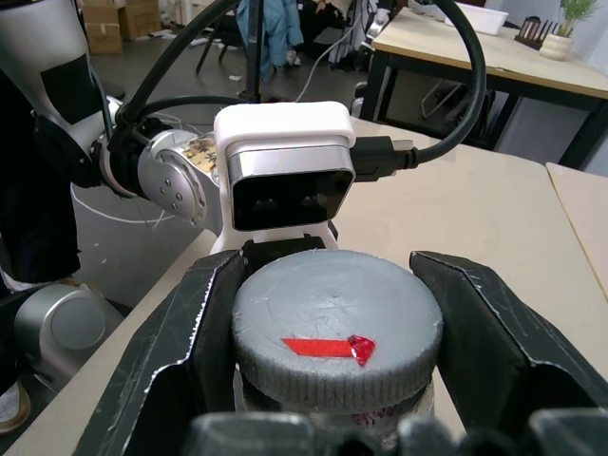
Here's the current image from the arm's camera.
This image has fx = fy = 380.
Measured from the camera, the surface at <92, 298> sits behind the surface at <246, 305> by 35.3 centimetres.
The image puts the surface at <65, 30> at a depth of 25.7 centimetres.
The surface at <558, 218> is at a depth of 49.2 centimetres.
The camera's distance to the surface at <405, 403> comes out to 7.3 centimetres.
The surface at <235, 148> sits 12.3 centimetres from the camera.
